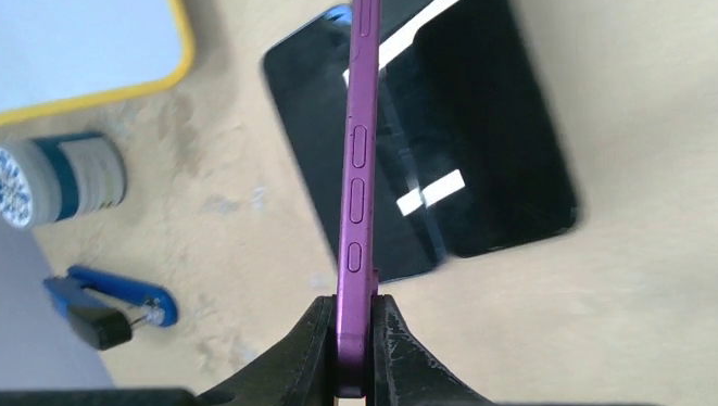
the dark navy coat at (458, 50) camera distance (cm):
Can't see any dark navy coat
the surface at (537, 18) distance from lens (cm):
19.8
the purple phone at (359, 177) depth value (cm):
11.5
